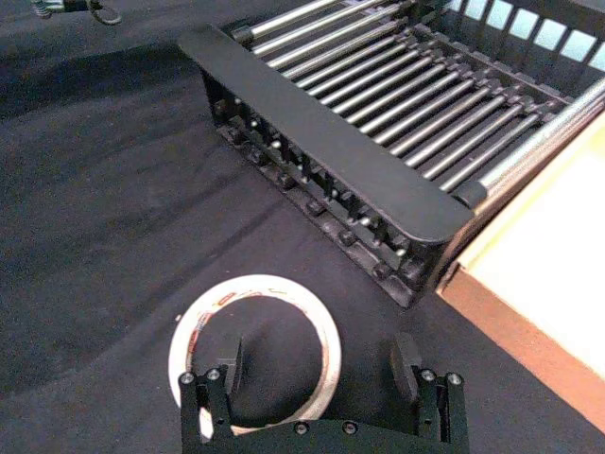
**Question:** What is the depth value of the spot at pixel column 436, row 182?
**Answer:** 11.0 inches

**Question:** Determine the additional camera distance of the spot at pixel column 176, row 13 over the spot at pixel column 97, row 194.
**Answer:** 6.5 inches

**Question:** Need to know how much deeper the spot at pixel column 74, row 257 is than the spot at pixel column 353, row 369.
**Answer:** 1.8 inches

**Question:** What depth does the camera see the spot at pixel column 257, row 71 at?
**Answer:** 8.7 inches

